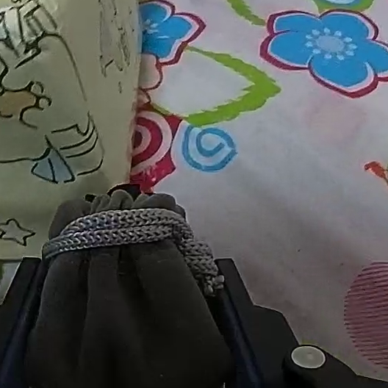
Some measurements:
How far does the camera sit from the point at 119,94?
~150 mm
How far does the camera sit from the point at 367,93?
~202 mm
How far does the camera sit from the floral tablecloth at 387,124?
~188 mm
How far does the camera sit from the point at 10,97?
~94 mm
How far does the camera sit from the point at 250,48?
~230 mm
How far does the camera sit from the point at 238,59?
~225 mm
